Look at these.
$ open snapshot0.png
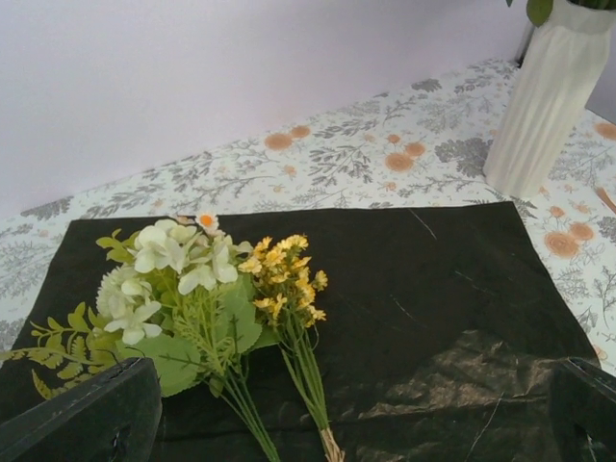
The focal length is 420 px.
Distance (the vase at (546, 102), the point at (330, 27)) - 12 in
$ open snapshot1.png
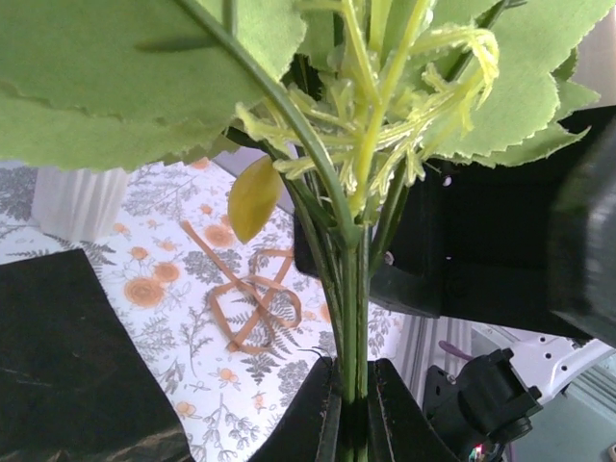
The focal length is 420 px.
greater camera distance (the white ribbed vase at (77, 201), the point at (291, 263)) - the point at (291, 263)
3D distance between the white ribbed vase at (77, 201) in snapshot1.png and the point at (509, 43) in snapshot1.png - 18 in
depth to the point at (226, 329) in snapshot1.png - 19 in
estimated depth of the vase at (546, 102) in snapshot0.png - 17 in
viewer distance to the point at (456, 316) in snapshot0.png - 17 in
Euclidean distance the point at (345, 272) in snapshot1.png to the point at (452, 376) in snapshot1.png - 23 in
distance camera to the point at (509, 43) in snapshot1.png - 3 in
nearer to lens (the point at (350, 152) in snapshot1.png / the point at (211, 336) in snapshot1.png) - the point at (350, 152) in snapshot1.png
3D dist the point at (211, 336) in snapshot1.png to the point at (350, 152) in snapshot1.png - 17 in
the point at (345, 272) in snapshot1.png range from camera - 3 in
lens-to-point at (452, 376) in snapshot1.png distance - 24 in
